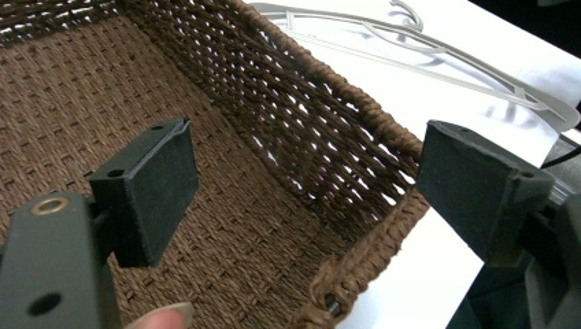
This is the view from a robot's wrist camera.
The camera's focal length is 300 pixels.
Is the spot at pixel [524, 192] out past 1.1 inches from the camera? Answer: Yes.
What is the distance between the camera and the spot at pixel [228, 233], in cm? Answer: 22.0 centimeters.
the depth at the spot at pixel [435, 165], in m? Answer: 0.094 meters.
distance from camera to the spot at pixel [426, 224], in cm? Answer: 25.8 centimeters.
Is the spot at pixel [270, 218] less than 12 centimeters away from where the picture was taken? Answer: No.
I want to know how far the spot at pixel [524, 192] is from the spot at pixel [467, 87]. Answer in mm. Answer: 382 millimeters.
